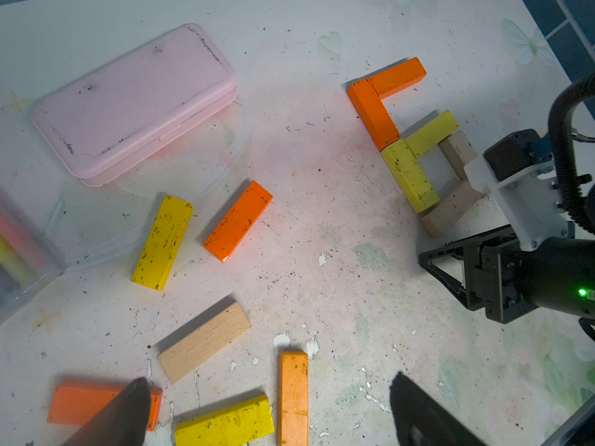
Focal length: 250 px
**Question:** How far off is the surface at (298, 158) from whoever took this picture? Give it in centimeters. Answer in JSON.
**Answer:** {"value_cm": 31.4}

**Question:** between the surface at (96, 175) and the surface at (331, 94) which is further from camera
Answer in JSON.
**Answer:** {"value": "surface at (331, 94)"}

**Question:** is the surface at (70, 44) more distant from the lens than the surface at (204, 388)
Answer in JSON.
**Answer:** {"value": true}

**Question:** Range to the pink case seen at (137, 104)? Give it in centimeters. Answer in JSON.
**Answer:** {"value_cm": 24.4}

